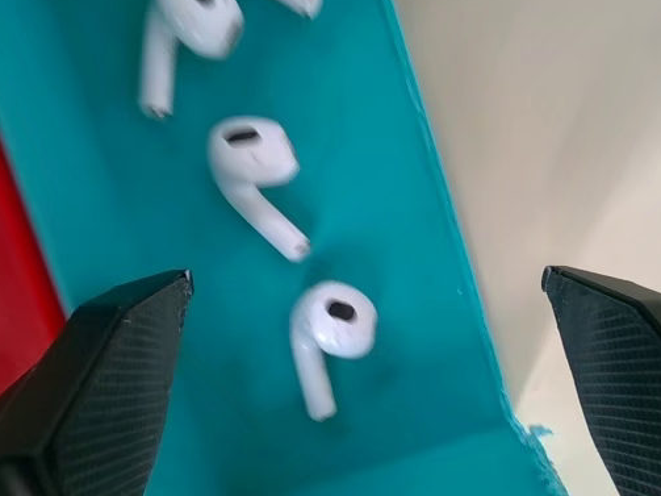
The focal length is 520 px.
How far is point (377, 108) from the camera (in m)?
0.138
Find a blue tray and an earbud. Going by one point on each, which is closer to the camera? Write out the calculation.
Blue tray: at (423, 466), depth ≈ 14.3 cm
Earbud: at (192, 9), depth ≈ 12.2 cm
Compare the depths: 12.2 < 14.3
Closer to the camera: earbud
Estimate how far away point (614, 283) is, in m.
0.084
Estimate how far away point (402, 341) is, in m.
0.145
